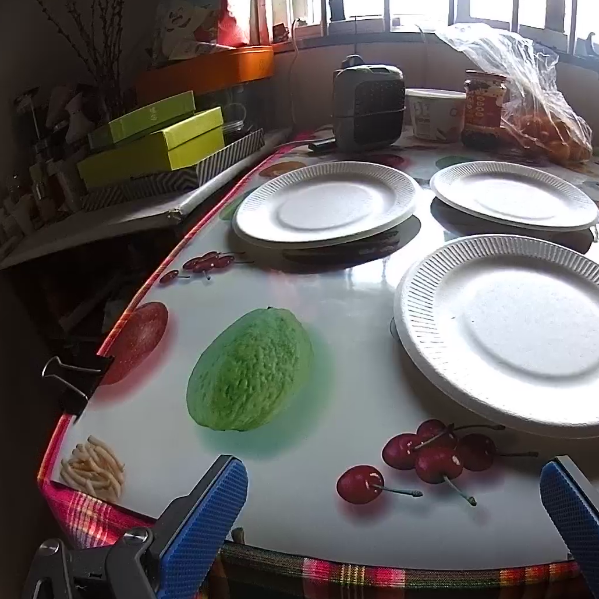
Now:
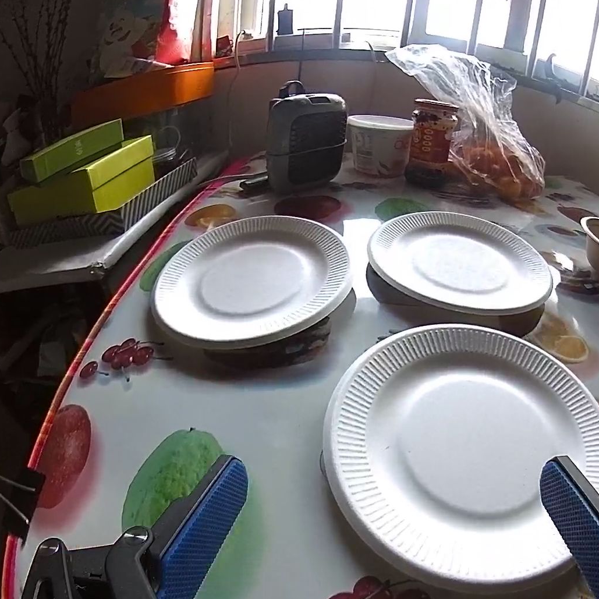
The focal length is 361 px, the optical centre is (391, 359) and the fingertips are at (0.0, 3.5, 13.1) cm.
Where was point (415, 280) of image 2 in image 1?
[475, 207]
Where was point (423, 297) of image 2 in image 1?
[483, 215]
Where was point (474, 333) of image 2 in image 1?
[529, 242]
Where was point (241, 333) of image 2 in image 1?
[318, 238]
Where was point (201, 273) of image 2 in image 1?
[278, 203]
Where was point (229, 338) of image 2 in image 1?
[307, 240]
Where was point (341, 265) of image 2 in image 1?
[408, 194]
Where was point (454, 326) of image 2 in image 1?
[511, 236]
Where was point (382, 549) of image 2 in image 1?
[449, 386]
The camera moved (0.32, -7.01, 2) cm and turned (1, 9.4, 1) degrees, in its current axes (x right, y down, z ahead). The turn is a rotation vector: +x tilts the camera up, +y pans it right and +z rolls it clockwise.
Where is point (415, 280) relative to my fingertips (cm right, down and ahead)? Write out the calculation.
Match in image 1: (475, 207)
Lens distortion: too large to triangulate
Depth ≈ 29.7 cm
Right of the camera = (x − centre x) × depth ÷ focal length = (415 − 391) × 29.7 ÷ 361 = 2.0 cm
Down from the camera = (y − centre y) × depth ÷ focal length = (280 − 359) × 29.7 ÷ 361 = -6.5 cm
From the fingertips = (right, down, depth) − fingertips = (2.0, -6.5, 29.7) − (0.0, 3.5, 13.1) = (2.0, -10.0, 16.6) cm
Would closing now pinch that exact spot? no
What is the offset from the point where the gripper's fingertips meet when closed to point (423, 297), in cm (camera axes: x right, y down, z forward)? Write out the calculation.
Match in image 1: (483, 215)
Lens distortion: too large to triangulate
Depth ≈ 26.9 cm
Right of the camera = (x − centre x) × depth ÷ focal length = (423 − 391) × 26.9 ÷ 361 = 2.4 cm
Down from the camera = (y − centre y) × depth ÷ focal length = (297 − 359) × 26.9 ÷ 361 = -4.6 cm
From the fingertips = (right, down, depth) − fingertips = (2.4, -4.6, 26.9) − (0.0, 3.5, 13.1) = (2.4, -8.1, 13.8) cm
Would closing now pinch that exact spot? no
